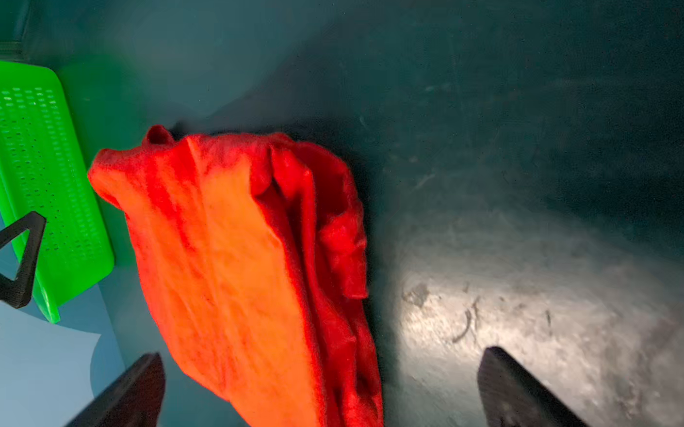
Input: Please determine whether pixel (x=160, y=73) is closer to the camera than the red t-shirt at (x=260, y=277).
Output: No.
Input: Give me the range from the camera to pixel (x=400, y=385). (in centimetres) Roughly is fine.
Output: It's 19 centimetres away.
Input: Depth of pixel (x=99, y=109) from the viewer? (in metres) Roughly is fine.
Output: 0.35 metres or so.
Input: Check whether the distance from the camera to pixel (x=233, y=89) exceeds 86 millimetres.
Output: Yes.
